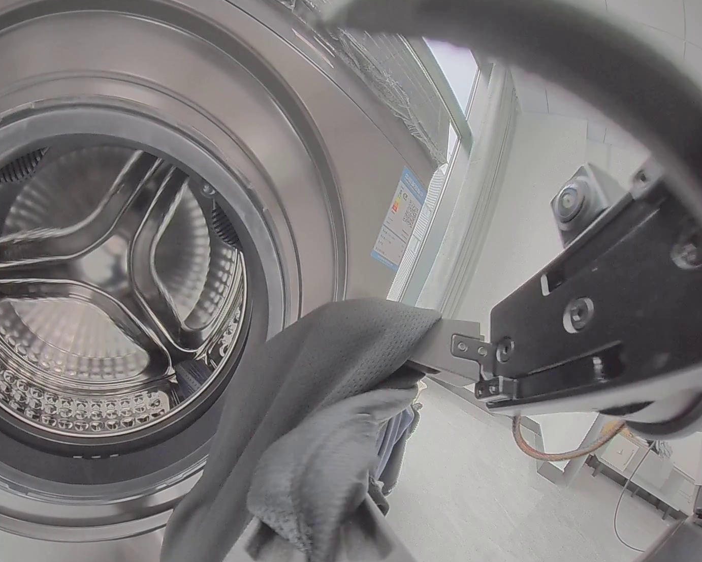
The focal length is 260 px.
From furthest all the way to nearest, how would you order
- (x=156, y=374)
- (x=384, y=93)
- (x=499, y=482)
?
(x=499, y=482) → (x=156, y=374) → (x=384, y=93)

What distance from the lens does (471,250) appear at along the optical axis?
1976 mm

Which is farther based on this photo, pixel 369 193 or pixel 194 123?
pixel 369 193

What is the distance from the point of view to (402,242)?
33.1 centimetres

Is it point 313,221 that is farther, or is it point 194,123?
point 313,221

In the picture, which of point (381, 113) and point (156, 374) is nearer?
point (381, 113)

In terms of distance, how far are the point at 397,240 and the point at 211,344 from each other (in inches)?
16.32

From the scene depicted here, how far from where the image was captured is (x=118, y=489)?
135 millimetres

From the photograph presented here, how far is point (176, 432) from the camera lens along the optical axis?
22.0 centimetres

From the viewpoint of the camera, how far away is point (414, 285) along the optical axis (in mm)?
1874

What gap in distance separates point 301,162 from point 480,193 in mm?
2036

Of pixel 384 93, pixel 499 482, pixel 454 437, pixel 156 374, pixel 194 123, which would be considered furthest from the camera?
pixel 454 437

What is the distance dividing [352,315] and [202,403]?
0.258m

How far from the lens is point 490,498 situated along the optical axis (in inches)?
31.92

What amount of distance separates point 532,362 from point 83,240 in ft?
1.628

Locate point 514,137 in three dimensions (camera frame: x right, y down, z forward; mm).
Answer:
(1483, -1310, 2093)

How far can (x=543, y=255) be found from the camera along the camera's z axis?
184.1cm

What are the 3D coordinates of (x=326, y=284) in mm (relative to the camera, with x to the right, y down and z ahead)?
(-24, 4, 265)

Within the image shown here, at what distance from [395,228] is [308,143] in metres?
0.146

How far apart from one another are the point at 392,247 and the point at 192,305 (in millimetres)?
386

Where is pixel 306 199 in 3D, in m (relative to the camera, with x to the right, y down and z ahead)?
(-0.037, -0.069, 0.219)

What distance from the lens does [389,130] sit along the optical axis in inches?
9.95

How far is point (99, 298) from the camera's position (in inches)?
12.02
